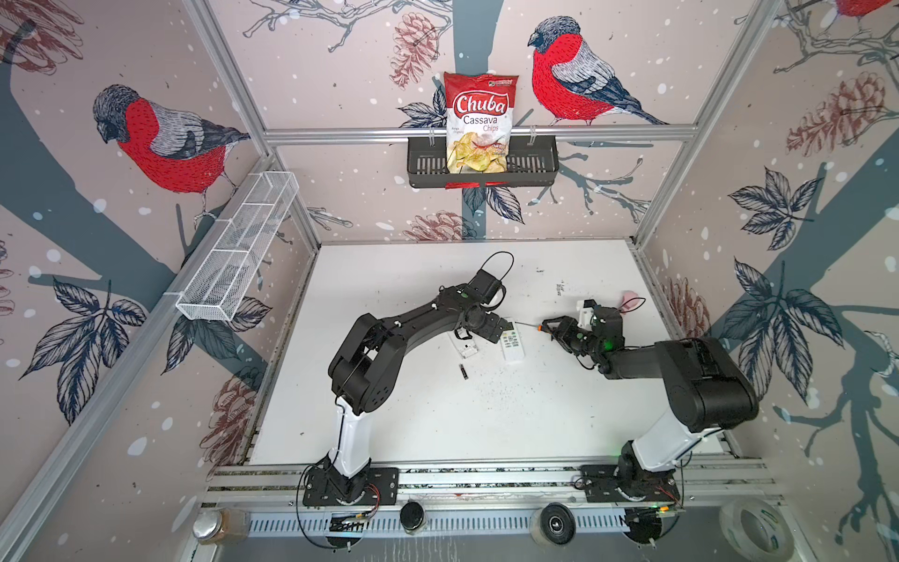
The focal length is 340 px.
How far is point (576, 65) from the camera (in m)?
0.852
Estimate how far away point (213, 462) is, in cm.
76.6
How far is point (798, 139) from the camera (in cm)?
66.8
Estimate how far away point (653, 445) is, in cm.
60.6
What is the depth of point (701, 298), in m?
0.957
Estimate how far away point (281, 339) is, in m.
1.043
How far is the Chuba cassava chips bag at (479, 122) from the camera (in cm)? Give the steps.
Edges: (447, 122), (511, 122)
True size ≈ 16.3 cm
Size in the image = 511 − 447 = 64 px
Depth = focal length × true size / size in the image = 340 × 16.3 / 64 = 86.6 cm
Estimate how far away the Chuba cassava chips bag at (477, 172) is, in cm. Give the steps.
Edges: (447, 172), (507, 172)
True size ≈ 16.1 cm
Size in the image = 507 − 447 = 60 px
Depth = focal length × true size / size in the image = 340 × 16.1 / 60 = 91.2 cm
